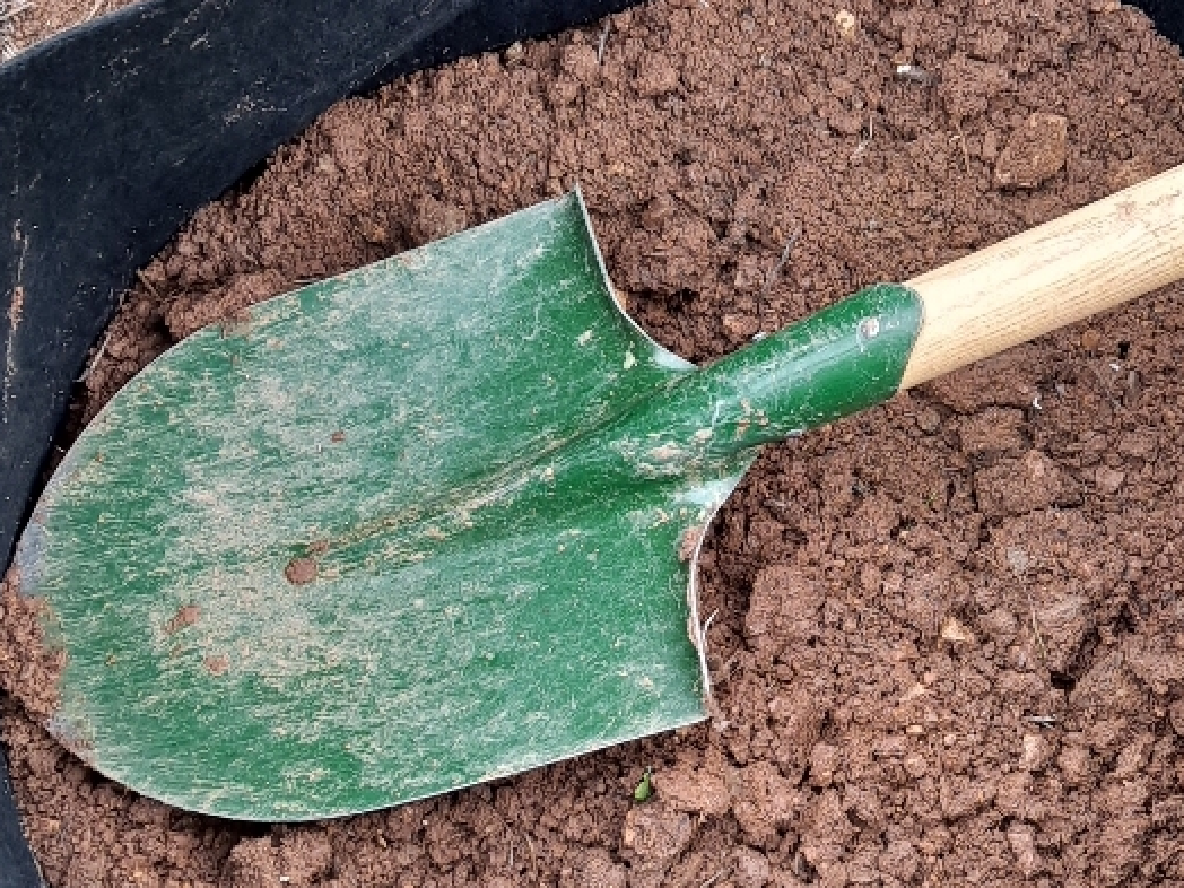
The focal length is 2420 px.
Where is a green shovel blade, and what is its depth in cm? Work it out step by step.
Location: (412, 529)
Edge pixels: (66, 665), (918, 319)
Span in the image = sqrt((918 - 66)**2 + (665 - 319)**2) = 920 px
Actual span ~ 33.2 cm
Depth = focal length * actual span / span in the image = 2420 * 33.2 / 920 = 87.3 cm
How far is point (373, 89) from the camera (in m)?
0.919
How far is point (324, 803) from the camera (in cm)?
86.4
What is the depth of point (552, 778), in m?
0.893
